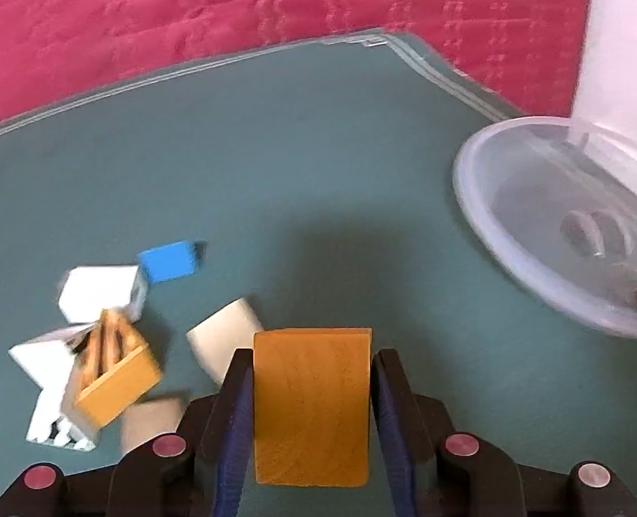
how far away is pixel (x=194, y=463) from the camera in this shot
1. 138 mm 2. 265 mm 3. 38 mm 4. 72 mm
4.
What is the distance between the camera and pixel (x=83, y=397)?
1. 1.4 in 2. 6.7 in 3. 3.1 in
2.
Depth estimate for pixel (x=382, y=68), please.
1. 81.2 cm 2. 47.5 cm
2.
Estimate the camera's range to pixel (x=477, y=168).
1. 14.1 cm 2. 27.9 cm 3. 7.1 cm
2.
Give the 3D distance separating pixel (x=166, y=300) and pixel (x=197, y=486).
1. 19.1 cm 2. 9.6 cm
1.
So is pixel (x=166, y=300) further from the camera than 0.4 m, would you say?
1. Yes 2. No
2.
